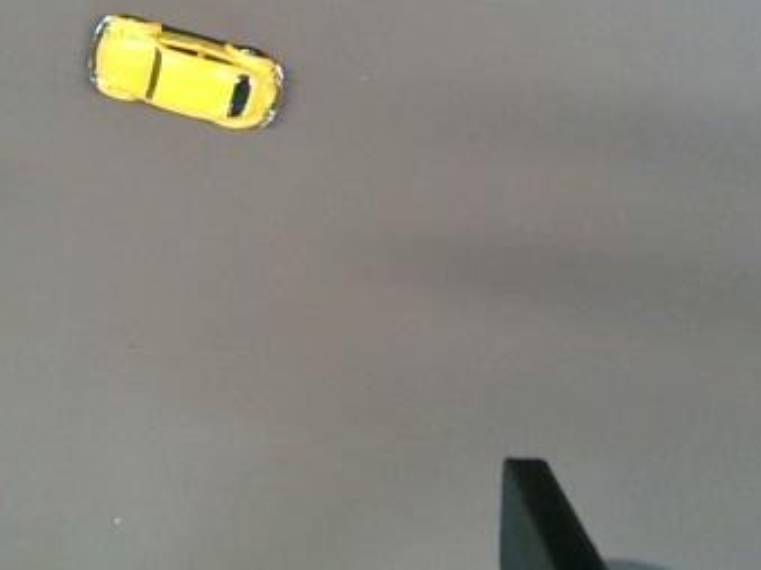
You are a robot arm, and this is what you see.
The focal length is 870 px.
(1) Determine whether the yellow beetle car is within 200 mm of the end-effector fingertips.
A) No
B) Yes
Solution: A)
